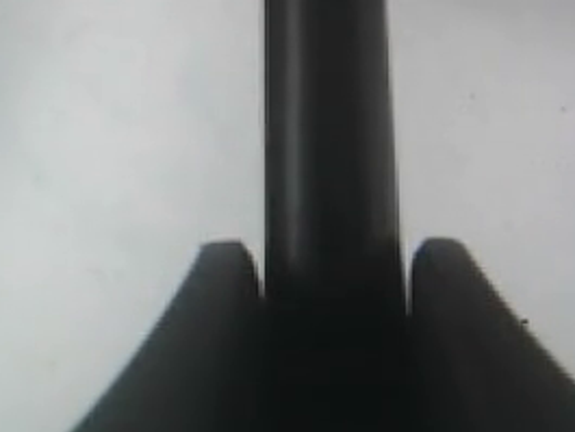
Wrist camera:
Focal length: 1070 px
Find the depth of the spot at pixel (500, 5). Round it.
20 centimetres
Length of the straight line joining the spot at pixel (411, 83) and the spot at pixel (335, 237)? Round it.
11 centimetres
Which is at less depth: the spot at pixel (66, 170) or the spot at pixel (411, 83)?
The spot at pixel (411, 83)
